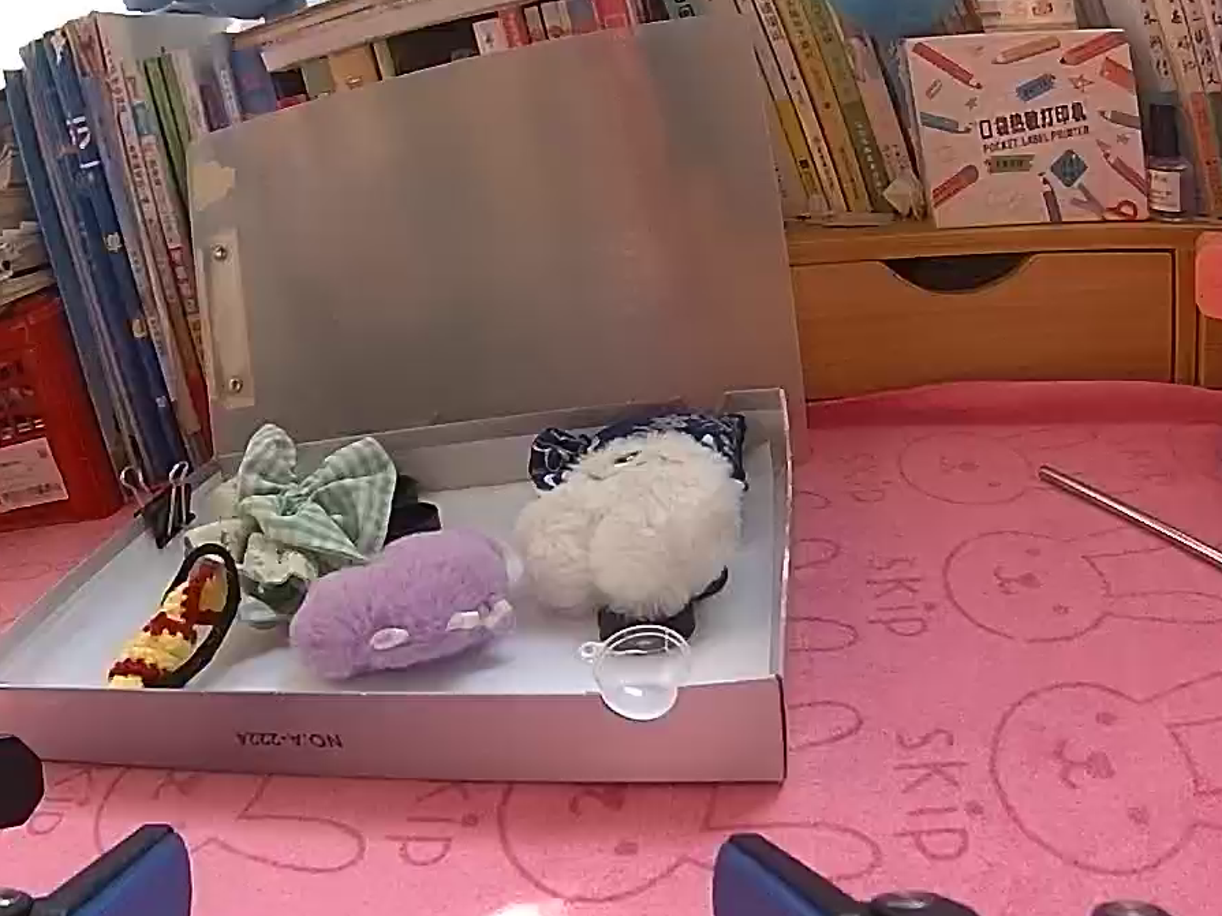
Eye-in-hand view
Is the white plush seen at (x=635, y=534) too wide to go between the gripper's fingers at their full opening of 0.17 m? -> no
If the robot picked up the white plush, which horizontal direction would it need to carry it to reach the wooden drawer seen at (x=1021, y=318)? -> right
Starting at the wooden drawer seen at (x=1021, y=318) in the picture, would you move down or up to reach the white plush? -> down
